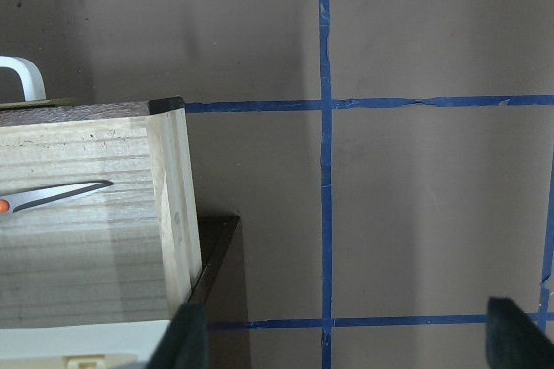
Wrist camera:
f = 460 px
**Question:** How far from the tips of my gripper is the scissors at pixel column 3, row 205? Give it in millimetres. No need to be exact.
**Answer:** My estimate: 305 mm.

